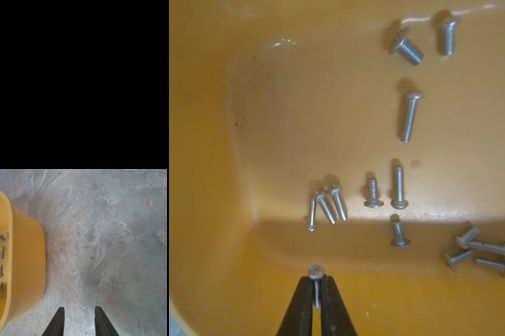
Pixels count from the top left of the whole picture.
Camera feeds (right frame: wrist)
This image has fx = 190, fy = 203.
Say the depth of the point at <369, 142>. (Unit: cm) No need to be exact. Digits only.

11

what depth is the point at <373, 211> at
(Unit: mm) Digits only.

121

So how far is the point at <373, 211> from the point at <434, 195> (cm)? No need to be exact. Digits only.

4

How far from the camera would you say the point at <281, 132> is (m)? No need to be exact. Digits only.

0.11

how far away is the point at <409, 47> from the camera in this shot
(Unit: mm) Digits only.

92

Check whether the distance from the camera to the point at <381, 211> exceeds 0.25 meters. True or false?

false

